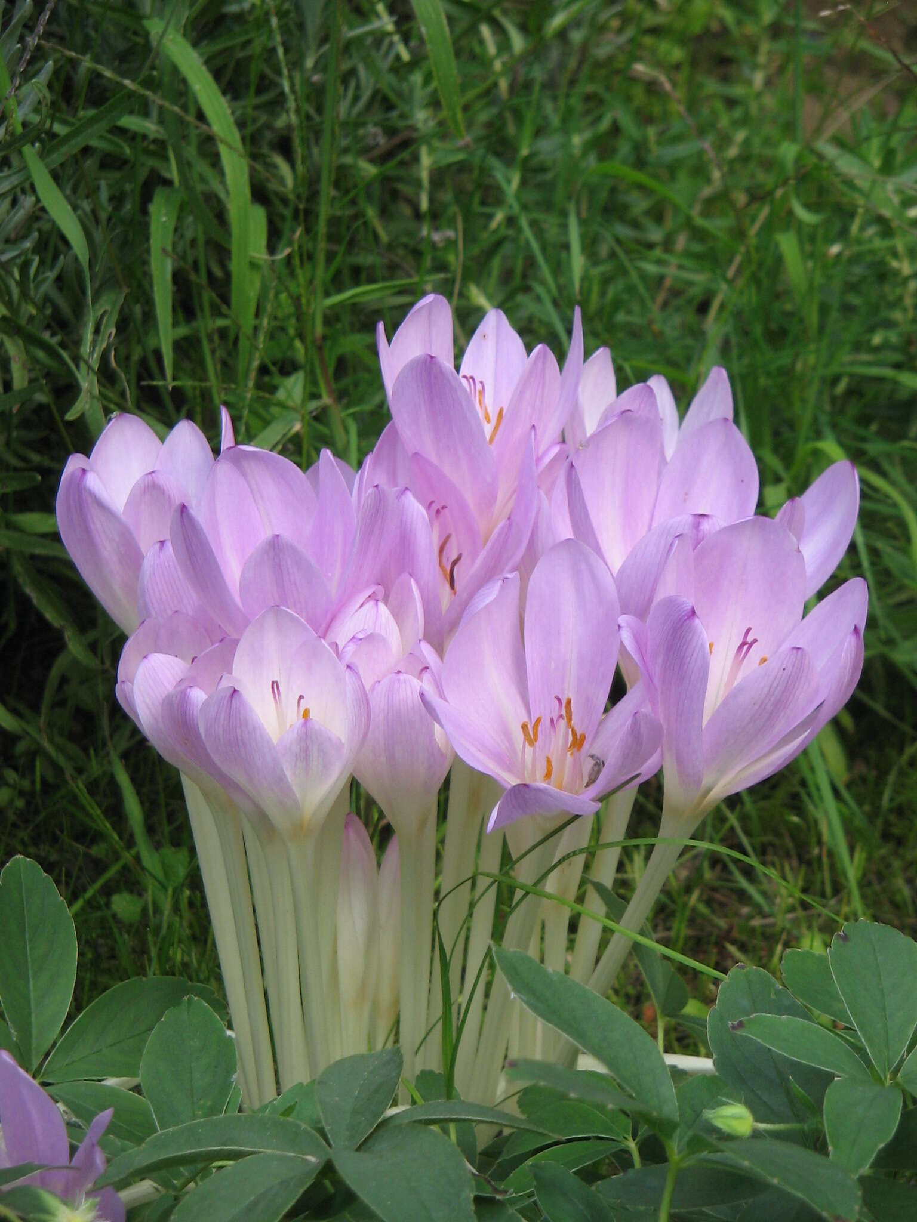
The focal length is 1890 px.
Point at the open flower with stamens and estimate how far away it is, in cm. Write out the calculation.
Location: (545, 692)
Opposite edges: (545, 552), (555, 814)
Apparent size = sqrt((555 - 545)^2 + (814 - 552)^2) = 262 px
Actual size ≈ 5.9 cm
Distance from the camera = focal length * actual size / apparent size = 1890 * 5.9 / 262 = 42.6 cm
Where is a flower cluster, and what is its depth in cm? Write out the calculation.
Location: (455, 663)
Opposite edges: (198, 833), (852, 467)
Apparent size = sqrt((852 - 198)^2 + (833 - 467)^2) = 749 px
Actual size ≈ 17.5 cm
Distance from the camera = focal length * actual size / apparent size = 1890 * 17.5 / 749 = 44.2 cm
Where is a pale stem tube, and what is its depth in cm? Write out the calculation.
Location: (222, 932)
Opposite edges: (186, 776), (257, 1106)
Apparent size = sqrt((257 - 186)^2 + (1106 - 776)^2) = 338 px
Actual size ≈ 8.5 cm
Distance from the camera = focal length * actual size / apparent size = 1890 * 8.5 / 338 = 47.5 cm
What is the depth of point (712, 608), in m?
0.43
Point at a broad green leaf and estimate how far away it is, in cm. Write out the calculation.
Location: (229, 164)
Opposite edges: (172, 27), (248, 347)
Apparent size = sqrt((248 - 172)^2 + (347 - 27)^2) = 329 px
Actual size ≈ 11.5 cm
Distance from the camera = focal length * actual size / apparent size = 1890 * 11.5 / 329 = 66.1 cm
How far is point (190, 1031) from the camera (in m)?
0.42
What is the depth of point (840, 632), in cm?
42.6
